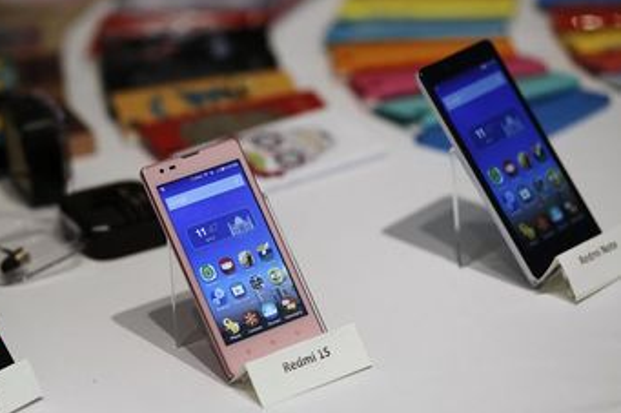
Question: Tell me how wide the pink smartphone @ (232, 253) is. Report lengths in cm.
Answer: Approx. 5.9 centimetres

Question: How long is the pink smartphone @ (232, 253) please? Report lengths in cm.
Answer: Approx. 12.4 centimetres

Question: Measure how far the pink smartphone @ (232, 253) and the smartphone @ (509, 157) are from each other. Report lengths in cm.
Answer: Approx. 19.1 centimetres

